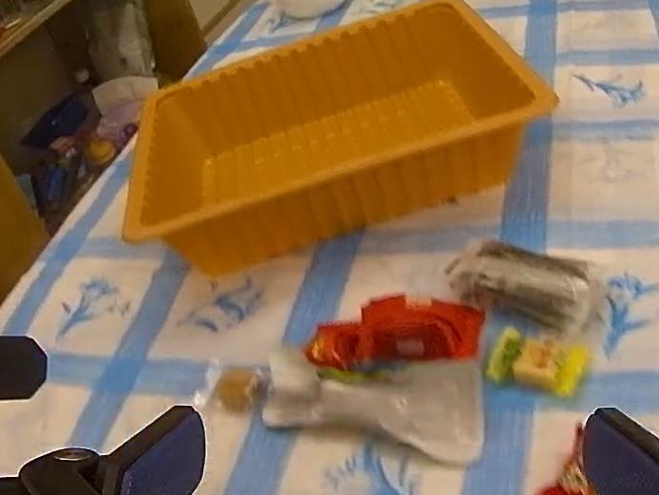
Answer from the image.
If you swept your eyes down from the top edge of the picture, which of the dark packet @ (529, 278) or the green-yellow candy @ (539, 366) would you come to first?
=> the dark packet
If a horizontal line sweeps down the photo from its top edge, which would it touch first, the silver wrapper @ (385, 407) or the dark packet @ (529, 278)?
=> the dark packet
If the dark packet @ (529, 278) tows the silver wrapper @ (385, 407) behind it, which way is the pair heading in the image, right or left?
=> right
